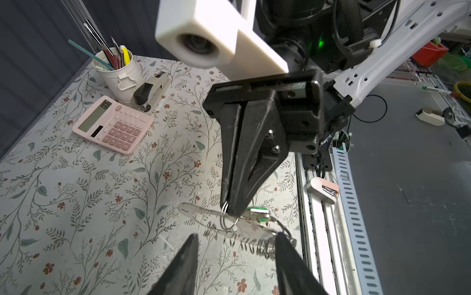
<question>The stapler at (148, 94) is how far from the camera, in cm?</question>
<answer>45.5</answer>
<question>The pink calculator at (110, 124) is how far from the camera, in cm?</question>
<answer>42.7</answer>
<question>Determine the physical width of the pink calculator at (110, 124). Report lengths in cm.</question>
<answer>15.2</answer>
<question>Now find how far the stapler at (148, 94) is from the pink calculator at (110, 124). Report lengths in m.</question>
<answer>0.118</answer>
